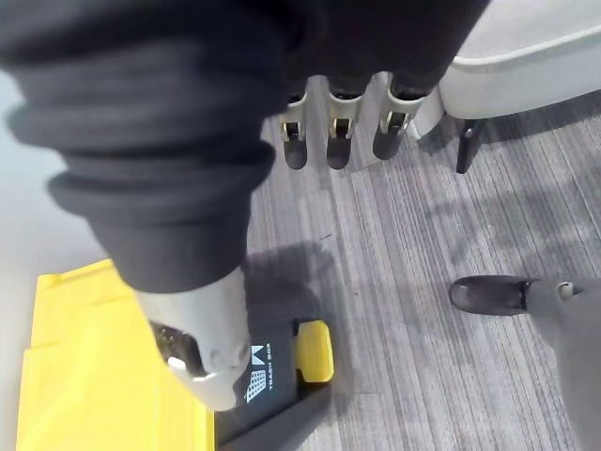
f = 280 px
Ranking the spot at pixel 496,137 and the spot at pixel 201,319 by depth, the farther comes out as the spot at pixel 496,137.
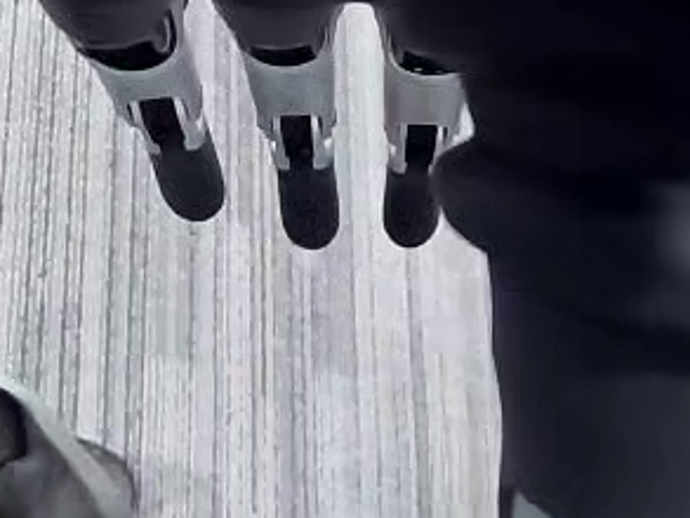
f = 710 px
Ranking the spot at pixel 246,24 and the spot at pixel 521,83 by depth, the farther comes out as the spot at pixel 246,24.
